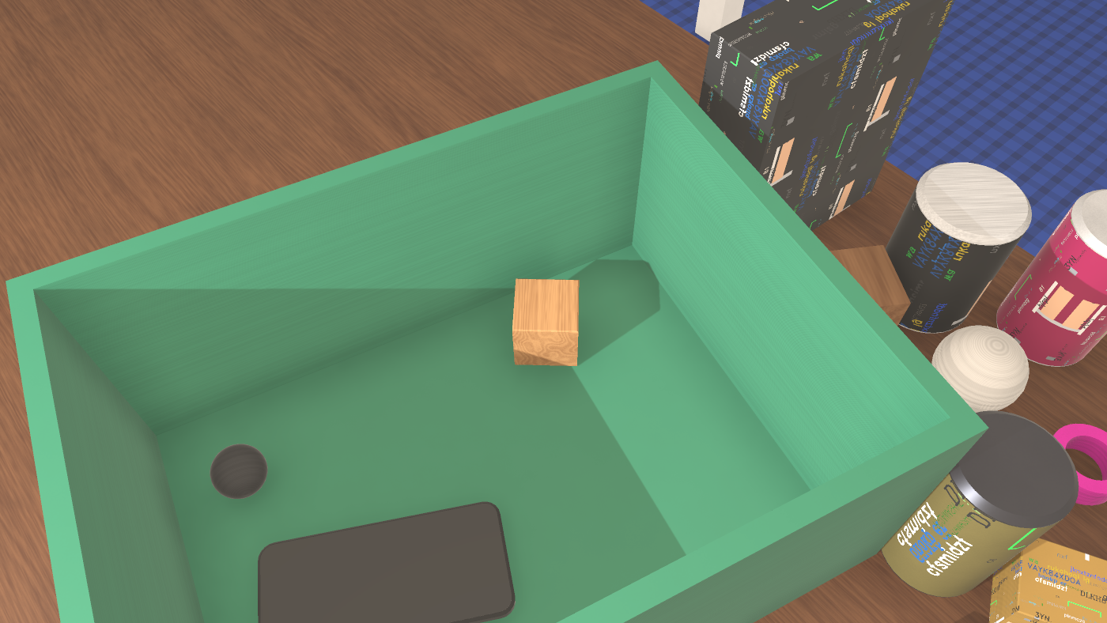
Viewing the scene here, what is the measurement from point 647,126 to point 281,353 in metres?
0.293

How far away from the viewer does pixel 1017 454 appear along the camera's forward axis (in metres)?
0.438

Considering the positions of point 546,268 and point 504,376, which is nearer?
point 504,376

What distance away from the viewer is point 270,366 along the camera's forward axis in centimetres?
58.0

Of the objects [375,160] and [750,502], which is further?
[750,502]

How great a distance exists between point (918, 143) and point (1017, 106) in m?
0.296

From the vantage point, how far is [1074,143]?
6.366 feet

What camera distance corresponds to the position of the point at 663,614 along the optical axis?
36.8 cm

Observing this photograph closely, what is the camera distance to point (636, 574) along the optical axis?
522mm

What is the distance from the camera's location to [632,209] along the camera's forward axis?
2.096ft

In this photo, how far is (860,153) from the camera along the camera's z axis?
640 mm

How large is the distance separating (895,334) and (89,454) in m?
0.409

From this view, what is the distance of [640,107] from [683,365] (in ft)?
0.609

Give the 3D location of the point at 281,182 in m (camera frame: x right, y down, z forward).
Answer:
(-0.232, -0.111, 0.721)

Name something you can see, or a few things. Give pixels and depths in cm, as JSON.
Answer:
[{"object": "ball", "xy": [239, 471], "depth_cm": 52.8}]

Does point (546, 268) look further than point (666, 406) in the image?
Yes

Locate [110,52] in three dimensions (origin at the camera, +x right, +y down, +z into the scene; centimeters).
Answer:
(-43.2, -25.3, 82.3)

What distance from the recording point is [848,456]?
495 millimetres
